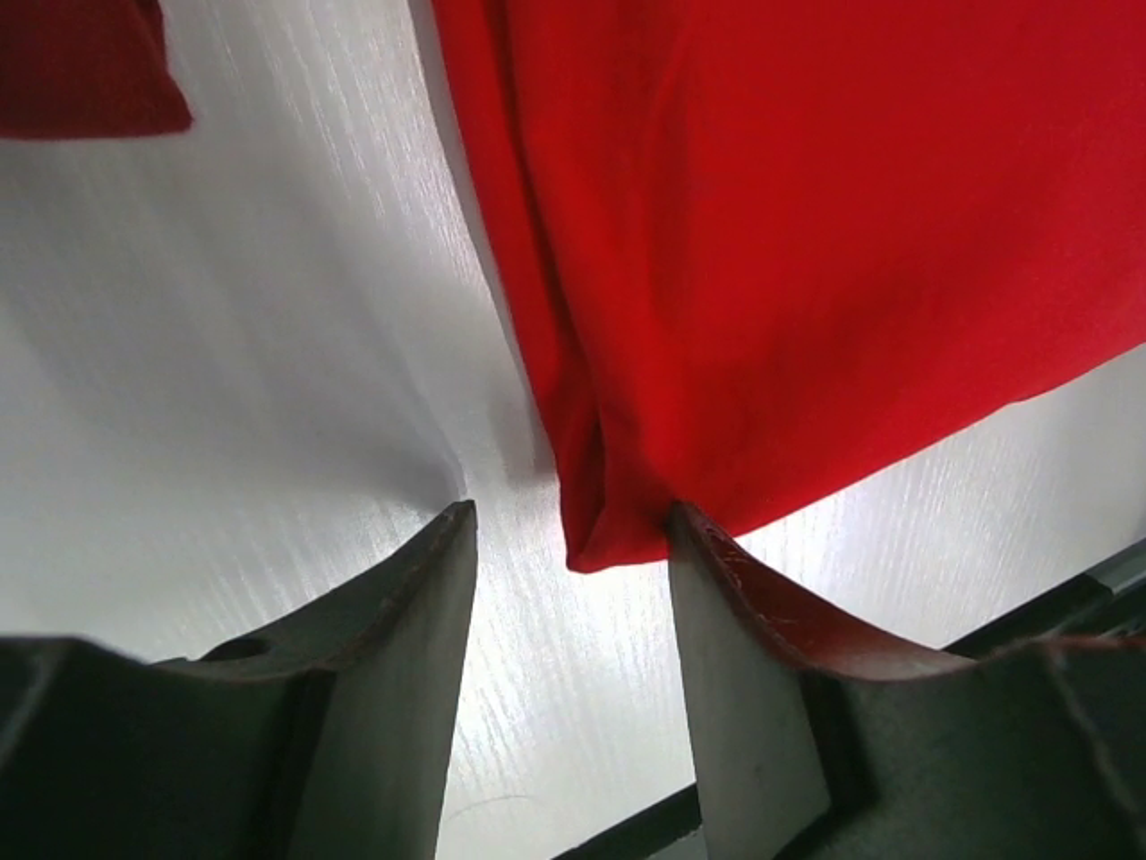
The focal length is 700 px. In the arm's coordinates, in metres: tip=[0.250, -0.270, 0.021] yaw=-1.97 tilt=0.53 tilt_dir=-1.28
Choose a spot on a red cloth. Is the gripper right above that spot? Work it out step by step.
Red cloth: at (81, 61)
Spot straight below the gripper: (558, 502)
Gap right in the image: about -0.061 m
Gap up in the image: about 0.089 m
Image right, in the arm's axes = (cos(yaw), sin(yaw)) = (cos(-1.97), sin(-1.97)) = (-0.389, -0.921)
Image up, in the arm's axes = (-sin(yaw), cos(yaw)) = (0.921, -0.389)
Move = gap right * image right + gap up * image up = -0.061 * (-0.389, -0.921) + 0.089 * (0.921, -0.389) = (0.106, 0.022) m
New position = tip + move = (0.250, -0.270) + (0.106, 0.022) = (0.356, -0.248) m
Distance to move = sqrt(0.106^2 + 0.022^2) = 0.108 m
Lined up (within 0.02 m)? 0.108 >= 0.02, so no
